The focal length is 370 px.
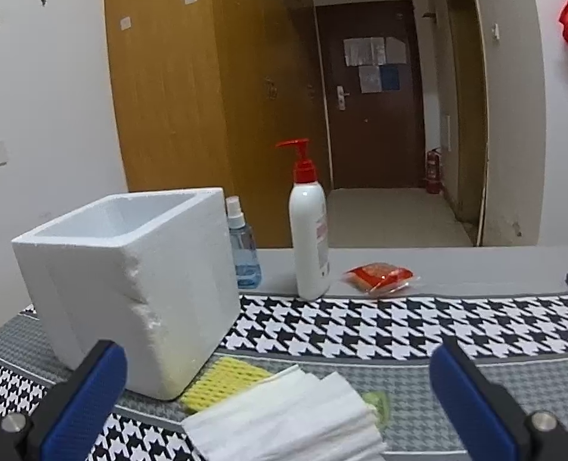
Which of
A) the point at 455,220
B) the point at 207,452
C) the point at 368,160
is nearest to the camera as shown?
the point at 207,452

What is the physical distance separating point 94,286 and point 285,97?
227.2 cm

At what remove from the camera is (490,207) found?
1.845 metres

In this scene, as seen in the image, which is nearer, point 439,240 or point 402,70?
point 439,240

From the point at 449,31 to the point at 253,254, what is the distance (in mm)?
2803

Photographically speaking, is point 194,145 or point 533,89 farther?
point 194,145

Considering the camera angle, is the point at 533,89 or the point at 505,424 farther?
the point at 533,89

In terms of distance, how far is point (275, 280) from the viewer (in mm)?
527

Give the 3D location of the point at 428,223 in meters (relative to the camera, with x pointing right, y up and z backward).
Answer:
(1.161, 0.058, -2.772)

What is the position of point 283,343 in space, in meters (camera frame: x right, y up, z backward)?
(0.000, -0.122, -0.382)

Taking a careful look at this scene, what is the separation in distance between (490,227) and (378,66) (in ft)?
7.719

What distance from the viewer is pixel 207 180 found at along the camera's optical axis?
1.586m

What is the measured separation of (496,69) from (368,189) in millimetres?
2433

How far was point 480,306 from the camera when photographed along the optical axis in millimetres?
392

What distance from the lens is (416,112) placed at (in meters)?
3.522

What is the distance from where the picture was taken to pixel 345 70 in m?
3.567

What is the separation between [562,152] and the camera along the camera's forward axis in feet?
3.388

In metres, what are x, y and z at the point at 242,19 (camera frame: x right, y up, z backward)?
(-0.204, 1.058, -1.607)

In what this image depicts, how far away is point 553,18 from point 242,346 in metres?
1.433

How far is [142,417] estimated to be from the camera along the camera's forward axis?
28.5cm

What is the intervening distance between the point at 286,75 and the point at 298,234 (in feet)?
7.259

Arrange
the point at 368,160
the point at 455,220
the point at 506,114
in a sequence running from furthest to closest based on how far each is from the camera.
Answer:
the point at 368,160
the point at 455,220
the point at 506,114

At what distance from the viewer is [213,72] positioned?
1.401m
